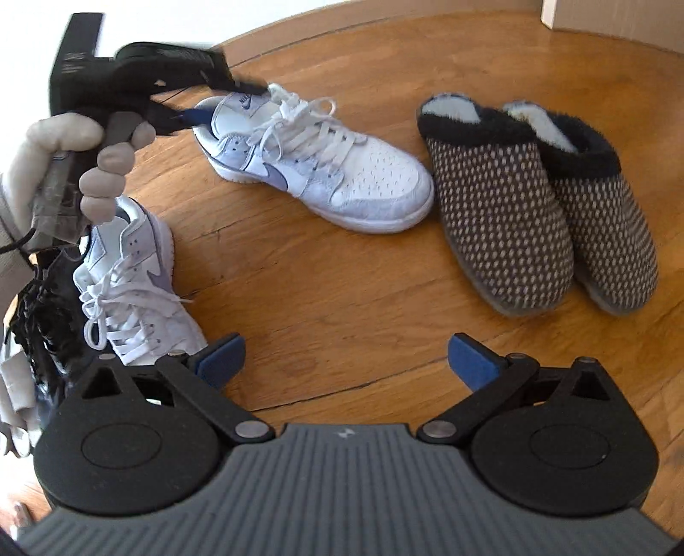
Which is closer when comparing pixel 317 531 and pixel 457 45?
pixel 317 531

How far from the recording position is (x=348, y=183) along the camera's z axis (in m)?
0.254

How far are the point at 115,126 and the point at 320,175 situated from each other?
0.169 m

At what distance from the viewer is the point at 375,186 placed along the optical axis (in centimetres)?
25.3

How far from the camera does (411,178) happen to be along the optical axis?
0.254 metres

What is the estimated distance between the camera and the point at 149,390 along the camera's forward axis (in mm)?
76

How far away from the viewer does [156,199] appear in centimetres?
32.5

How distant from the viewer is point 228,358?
4.41 inches

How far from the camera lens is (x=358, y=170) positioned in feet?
0.841

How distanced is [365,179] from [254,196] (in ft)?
0.382

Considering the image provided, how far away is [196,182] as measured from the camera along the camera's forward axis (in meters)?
0.321

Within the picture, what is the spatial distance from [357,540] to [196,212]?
1.090 feet

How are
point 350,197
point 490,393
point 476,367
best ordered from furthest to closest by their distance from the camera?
point 350,197 → point 476,367 → point 490,393

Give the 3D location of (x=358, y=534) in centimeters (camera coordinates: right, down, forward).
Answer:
(0.2, 3.8, 3.8)

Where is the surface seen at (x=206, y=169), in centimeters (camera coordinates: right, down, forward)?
(-16.2, -13.3, 32.7)

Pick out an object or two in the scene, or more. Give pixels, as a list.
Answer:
- white sneaker (141, 294)

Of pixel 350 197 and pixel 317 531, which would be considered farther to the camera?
pixel 350 197

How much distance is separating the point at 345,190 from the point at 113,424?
9.26 inches
